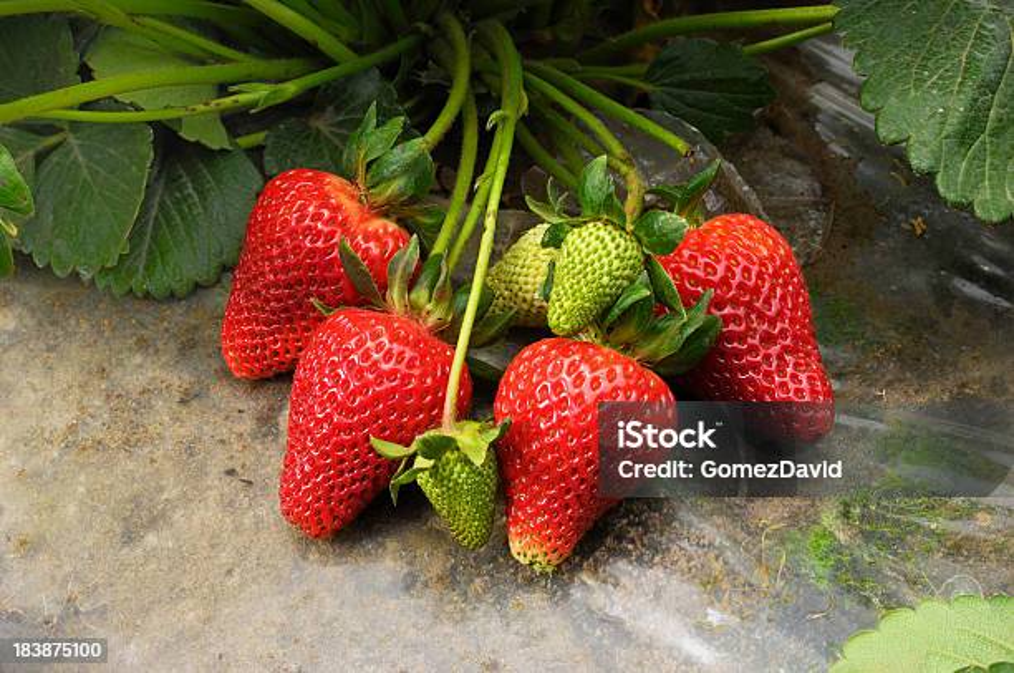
From the lens, the red ripe strawberry near <357, 410> is about 39.2 cm away.
A string stretched from the red ripe strawberry near <357, 410> to the spot at pixel <50, 189> would measure 11.8 cm.
Along the camera's viewing axis, the green unripe strawberry near <453, 474> is 38.1 cm out.
From where the picture was taken, the spot at pixel <577, 474> is about 38.9 cm away.
Going straight from the green unripe strawberry near <453, 474> to the spot at pixel <62, 483> covers 9.7 cm.
